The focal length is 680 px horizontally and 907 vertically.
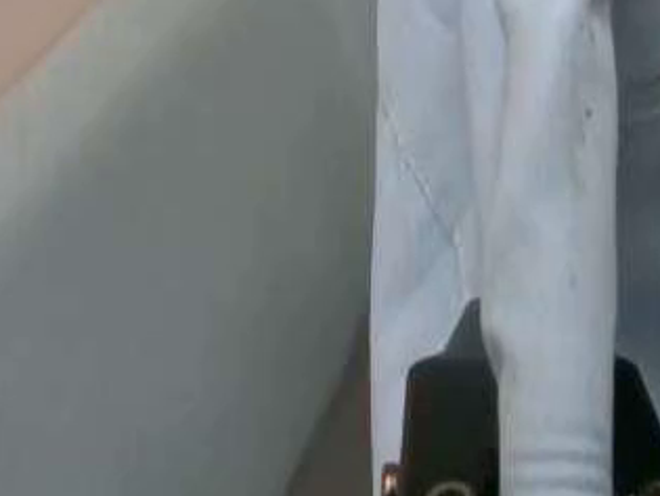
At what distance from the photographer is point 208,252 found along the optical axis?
2.300 ft

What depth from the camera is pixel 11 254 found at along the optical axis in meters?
0.559

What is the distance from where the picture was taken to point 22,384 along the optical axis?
552 mm

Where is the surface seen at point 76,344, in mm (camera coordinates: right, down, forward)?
(-202, 61, 587)

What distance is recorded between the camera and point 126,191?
63.7 centimetres

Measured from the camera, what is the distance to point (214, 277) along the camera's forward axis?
70.6cm

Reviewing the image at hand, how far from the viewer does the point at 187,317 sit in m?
0.678

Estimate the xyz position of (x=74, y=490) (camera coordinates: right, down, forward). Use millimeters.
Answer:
(-204, 150, 577)

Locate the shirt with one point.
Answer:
(545, 369)

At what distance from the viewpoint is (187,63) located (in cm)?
70.1

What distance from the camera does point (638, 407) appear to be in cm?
10.9
